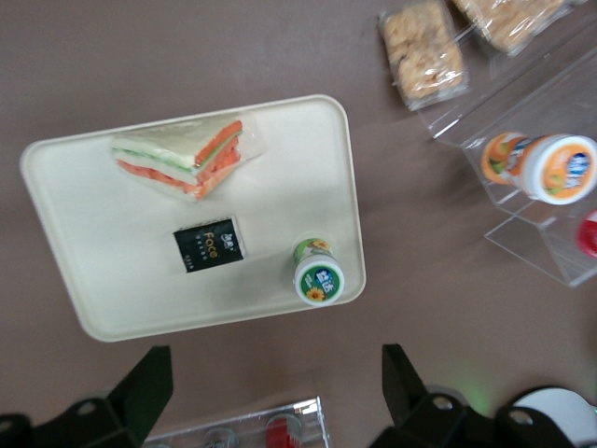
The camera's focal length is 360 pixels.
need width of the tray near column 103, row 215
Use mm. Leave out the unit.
269
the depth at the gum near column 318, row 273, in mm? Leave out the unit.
387
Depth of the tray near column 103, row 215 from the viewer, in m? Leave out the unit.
0.439
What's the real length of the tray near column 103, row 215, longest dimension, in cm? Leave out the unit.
38.7
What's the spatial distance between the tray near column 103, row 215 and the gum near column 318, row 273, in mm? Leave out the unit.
275
